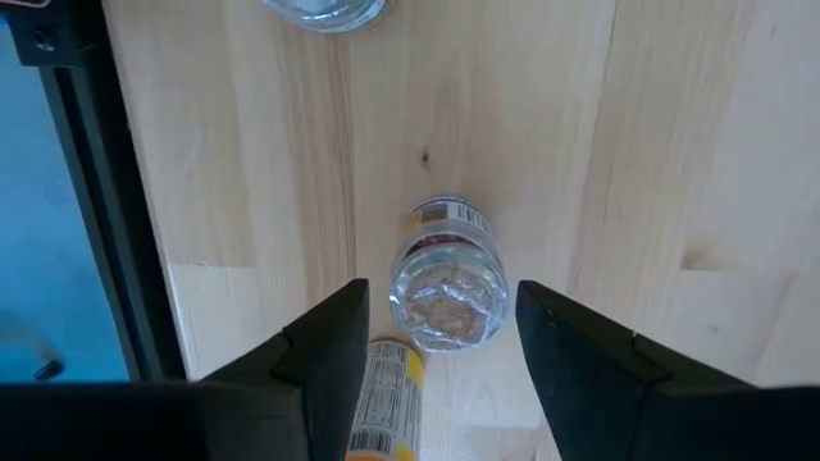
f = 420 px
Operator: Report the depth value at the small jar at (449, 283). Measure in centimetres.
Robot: Roughly 12.5 cm
